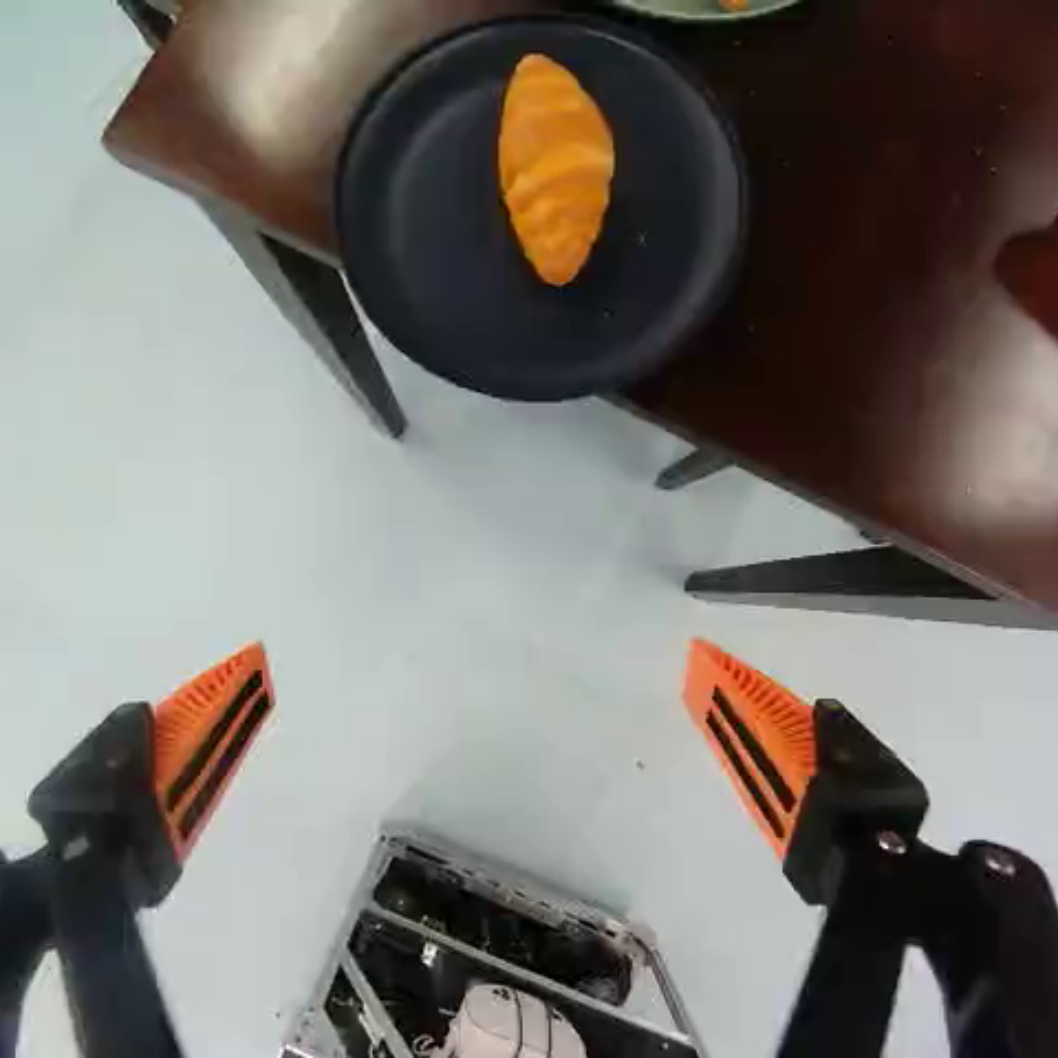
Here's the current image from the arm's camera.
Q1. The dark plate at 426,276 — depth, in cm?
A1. 33.4 centimetres.

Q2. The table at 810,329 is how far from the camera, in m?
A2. 0.331 metres.

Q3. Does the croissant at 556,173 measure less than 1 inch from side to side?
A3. No.

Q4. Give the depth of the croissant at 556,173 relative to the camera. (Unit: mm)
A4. 290 millimetres.

